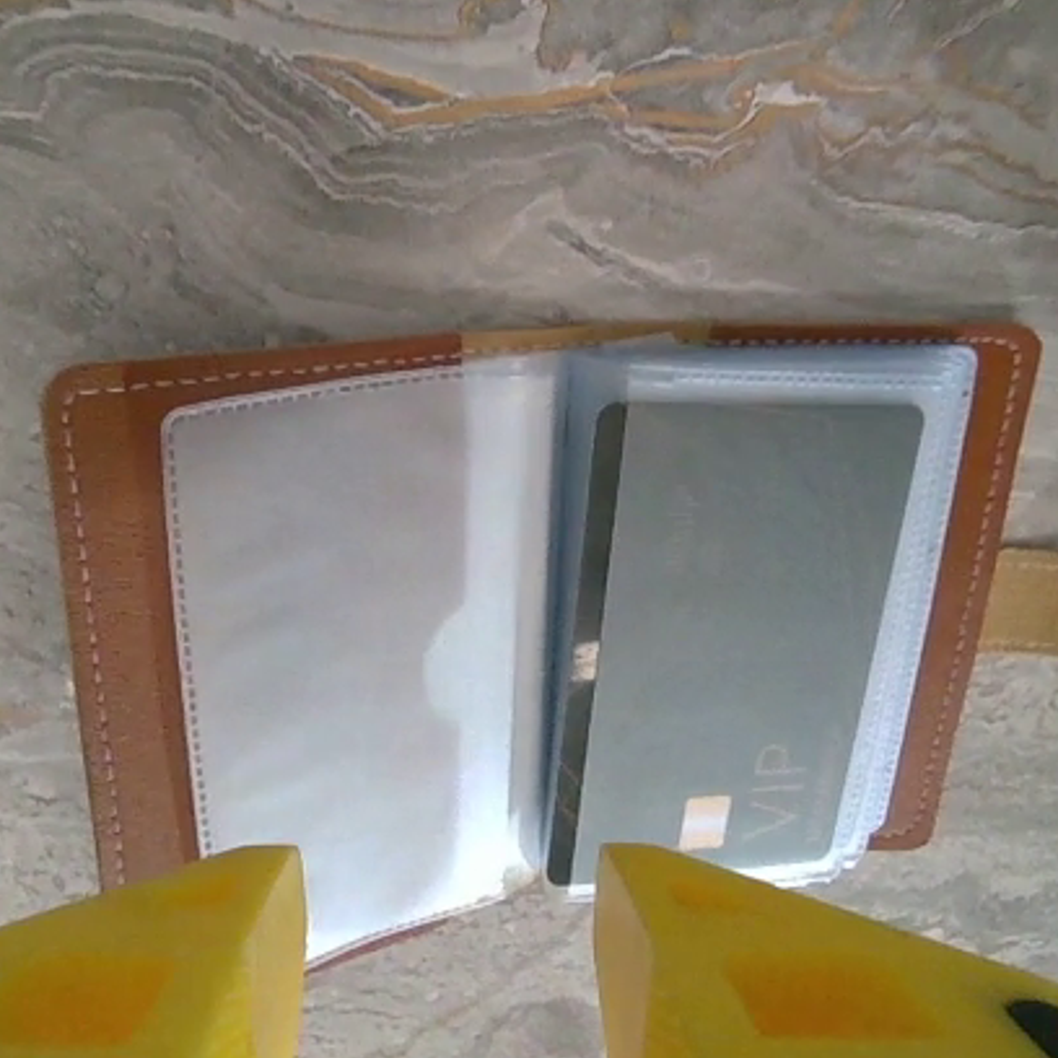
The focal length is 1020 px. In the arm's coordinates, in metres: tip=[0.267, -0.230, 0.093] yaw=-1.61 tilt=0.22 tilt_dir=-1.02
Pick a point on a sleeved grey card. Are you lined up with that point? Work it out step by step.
Sleeved grey card: at (735, 634)
Going straight down, the gripper lands at: (368, 608)
Offset right in the image ≈ 0.060 m
Offset up in the image ≈ -0.010 m
Image right, in the arm's axes = (cos(yaw), sin(yaw)) = (cos(-1.61), sin(-1.61)) = (-0.039, -0.999)
Image up, in the arm's axes = (-sin(yaw), cos(yaw)) = (0.999, -0.039)
Move = offset right * image right + offset up * image up = 0.060 * (-0.039, -0.999) + (-0.010) * (0.999, -0.039) = (-0.012, -0.060) m
Goal = tip + move = (0.267, -0.230) + (-0.012, -0.060) = (0.255, -0.290) m
Distance to move = sqrt((-0.012)^2 + (-0.060)^2) = 0.061 m
Lined up (within 0.02 m)? 0.061 >= 0.02, so no
